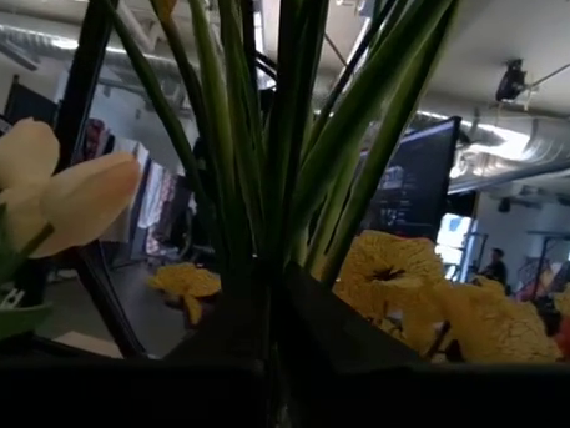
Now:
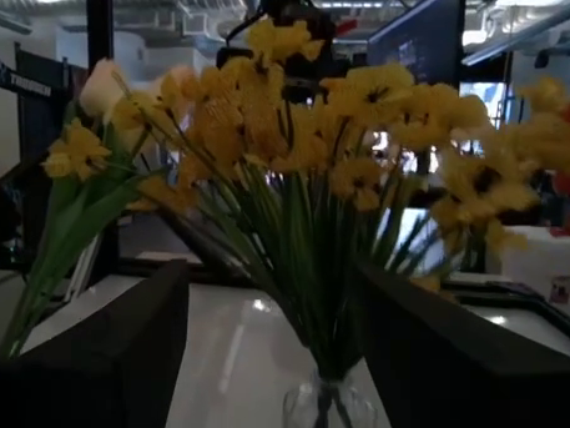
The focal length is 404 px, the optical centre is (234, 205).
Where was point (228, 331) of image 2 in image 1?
out of view
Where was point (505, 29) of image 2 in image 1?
[476, 171]
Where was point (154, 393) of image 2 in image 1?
on the gripper
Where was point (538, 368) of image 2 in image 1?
on the gripper
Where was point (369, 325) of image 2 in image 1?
on the gripper
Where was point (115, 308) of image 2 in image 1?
on the gripper
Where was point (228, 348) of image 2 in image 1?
out of view
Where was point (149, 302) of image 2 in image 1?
on the gripper
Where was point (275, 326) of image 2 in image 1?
out of view
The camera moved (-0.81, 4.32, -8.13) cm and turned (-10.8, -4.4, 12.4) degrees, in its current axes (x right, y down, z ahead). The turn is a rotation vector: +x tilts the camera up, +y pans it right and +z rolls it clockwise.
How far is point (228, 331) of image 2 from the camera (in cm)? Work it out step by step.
Match in image 1: out of view, so can't triangulate
Depth ≈ 54.6 cm
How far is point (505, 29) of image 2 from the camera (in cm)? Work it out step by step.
Match in image 1: (476, 171)
Lens distortion: small
Without the rotation = (476, 171) rotated by (10.8, 4.4, -12.4) degrees = (510, 28)
Disparity in x = 510 - 505 = 5 px, too small to triangulate
Depth ≈ 433.8 cm
